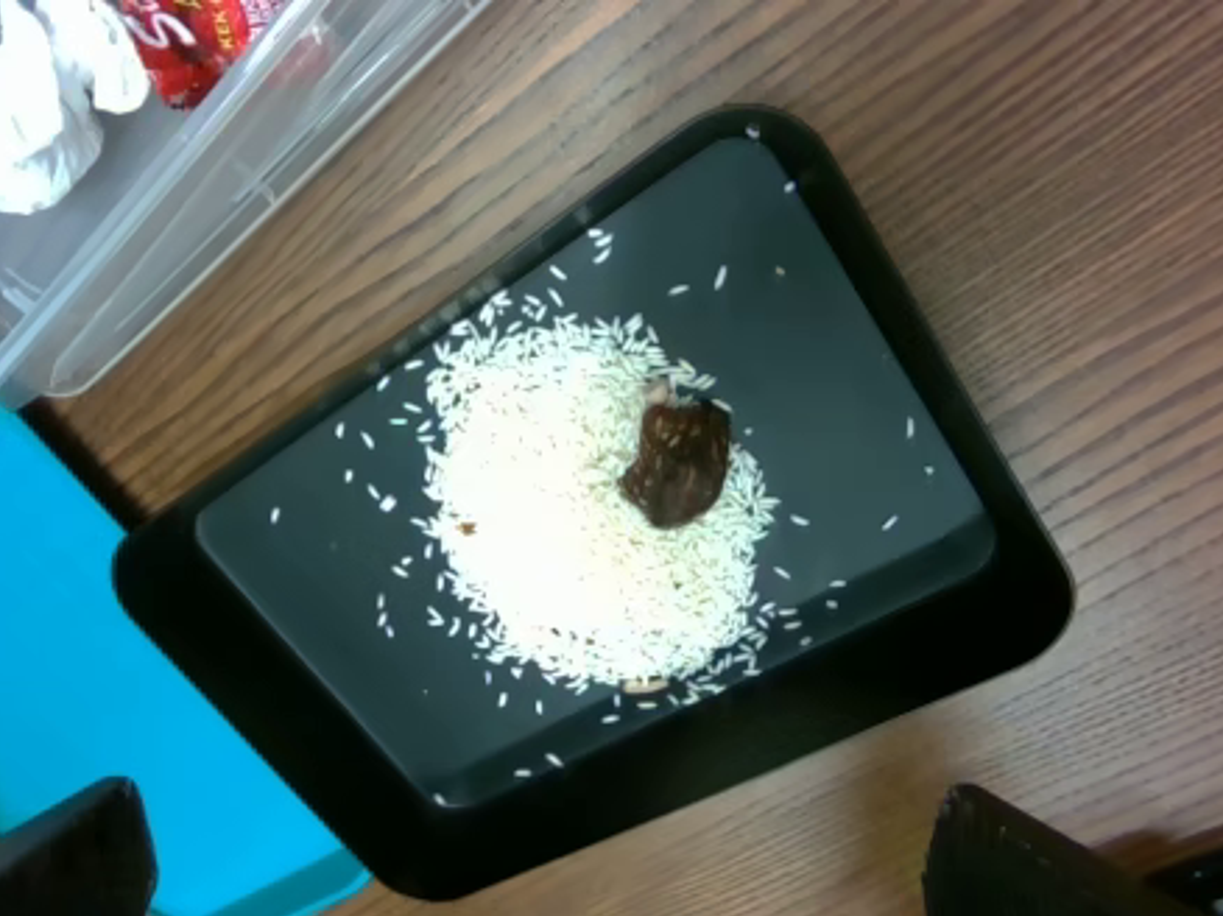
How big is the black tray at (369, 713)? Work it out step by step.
Physical size ≈ 27.5 cm
Edge pixels: (249, 738), (936, 347)
Apparent size = sqrt((936 - 249)^2 + (738 - 347)^2) = 790 px
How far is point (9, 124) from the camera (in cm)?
24.9
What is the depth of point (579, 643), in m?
0.34
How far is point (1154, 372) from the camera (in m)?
0.27
